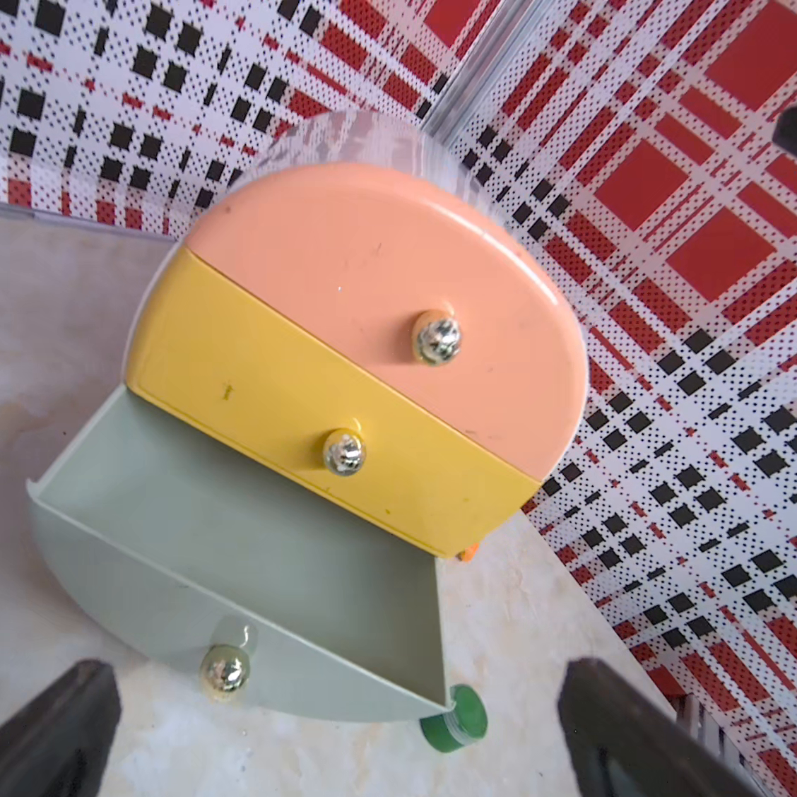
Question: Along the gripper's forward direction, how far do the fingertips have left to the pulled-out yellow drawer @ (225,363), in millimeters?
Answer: Still 153 millimeters.

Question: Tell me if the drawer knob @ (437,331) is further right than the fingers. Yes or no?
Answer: yes

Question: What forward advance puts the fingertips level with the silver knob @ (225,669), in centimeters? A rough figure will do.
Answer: The silver knob @ (225,669) is 8 centimeters ahead.

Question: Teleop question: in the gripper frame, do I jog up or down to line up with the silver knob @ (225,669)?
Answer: It's down in the gripper's frame.

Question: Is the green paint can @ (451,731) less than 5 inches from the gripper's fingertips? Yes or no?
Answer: no

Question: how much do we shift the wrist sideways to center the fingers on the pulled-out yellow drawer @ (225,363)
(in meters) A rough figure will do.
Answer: Just about 0.05 meters to the left.

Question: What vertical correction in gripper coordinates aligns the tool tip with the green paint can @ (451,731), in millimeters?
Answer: Move 234 millimeters down.

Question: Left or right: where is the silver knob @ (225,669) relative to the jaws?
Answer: I'm going with left.

